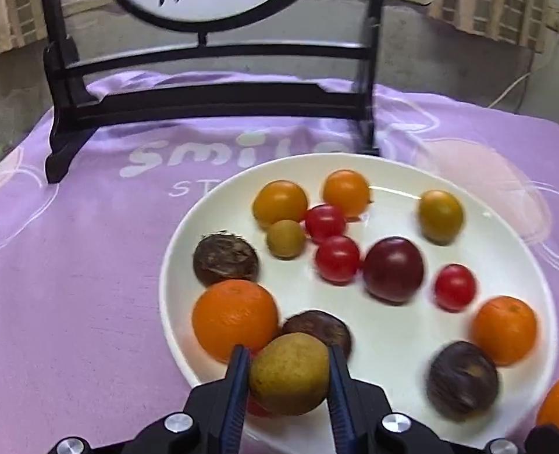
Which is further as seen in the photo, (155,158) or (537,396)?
(155,158)

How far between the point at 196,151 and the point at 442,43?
0.869 meters

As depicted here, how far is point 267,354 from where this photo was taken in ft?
0.373

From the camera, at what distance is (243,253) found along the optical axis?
0.730 feet

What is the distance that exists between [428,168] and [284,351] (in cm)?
29.9

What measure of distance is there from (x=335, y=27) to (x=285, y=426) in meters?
0.973

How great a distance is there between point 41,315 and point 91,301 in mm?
42

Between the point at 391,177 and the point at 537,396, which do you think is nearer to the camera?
the point at 537,396

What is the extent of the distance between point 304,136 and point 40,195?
0.963 feet

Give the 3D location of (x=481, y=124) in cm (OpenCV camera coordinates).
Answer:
(27.3, -14.8, 42.2)

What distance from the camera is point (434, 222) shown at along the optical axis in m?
0.253

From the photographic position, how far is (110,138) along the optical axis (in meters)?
0.407

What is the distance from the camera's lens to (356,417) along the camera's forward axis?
0.077 metres

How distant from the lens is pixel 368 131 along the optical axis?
341 millimetres

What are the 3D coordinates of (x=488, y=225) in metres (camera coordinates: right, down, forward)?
(0.169, -0.005, 0.255)

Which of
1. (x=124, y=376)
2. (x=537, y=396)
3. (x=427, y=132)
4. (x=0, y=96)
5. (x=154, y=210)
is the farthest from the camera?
(x=0, y=96)

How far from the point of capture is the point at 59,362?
18.4 cm

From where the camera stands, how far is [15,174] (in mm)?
338

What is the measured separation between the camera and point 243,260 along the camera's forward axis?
0.219m

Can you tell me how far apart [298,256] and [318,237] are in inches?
0.76

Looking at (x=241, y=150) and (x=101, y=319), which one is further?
(x=241, y=150)

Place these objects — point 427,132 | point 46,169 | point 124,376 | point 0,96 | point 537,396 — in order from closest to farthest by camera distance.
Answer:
point 537,396
point 124,376
point 46,169
point 427,132
point 0,96

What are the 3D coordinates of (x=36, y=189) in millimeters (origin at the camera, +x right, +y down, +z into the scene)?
(-268, -49, 330)
